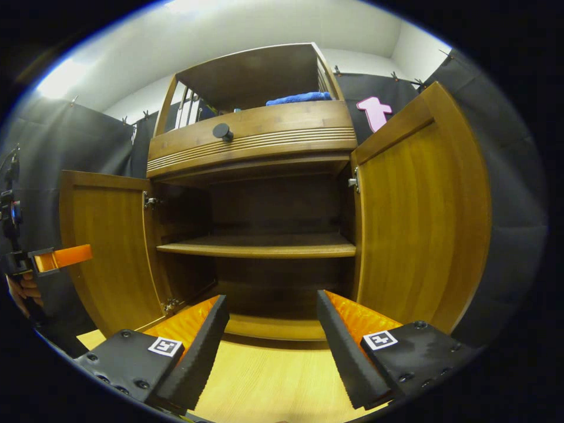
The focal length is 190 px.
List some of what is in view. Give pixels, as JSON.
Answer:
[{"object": "counter", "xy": [270, 381]}]

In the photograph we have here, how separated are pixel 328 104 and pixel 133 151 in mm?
1542

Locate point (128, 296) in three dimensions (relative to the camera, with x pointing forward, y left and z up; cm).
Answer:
(34.0, 41.6, -26.6)

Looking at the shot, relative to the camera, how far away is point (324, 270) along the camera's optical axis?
72.5 centimetres

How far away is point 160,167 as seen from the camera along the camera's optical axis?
0.45 meters

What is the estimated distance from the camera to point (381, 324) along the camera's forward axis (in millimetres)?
84

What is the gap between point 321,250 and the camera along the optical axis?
395 millimetres

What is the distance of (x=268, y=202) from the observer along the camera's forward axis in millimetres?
770

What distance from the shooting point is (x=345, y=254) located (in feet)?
1.22

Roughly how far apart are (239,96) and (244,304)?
44.23 inches

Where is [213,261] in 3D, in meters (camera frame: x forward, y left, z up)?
(0.800, 0.312, -0.263)

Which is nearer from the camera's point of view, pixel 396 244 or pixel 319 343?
pixel 396 244

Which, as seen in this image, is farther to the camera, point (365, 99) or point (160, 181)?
point (365, 99)

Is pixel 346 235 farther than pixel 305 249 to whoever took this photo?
Yes

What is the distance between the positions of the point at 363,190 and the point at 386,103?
2.760 ft

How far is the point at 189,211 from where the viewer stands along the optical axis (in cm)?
65.4

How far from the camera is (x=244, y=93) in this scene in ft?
2.63

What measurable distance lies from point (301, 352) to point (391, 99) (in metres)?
1.33
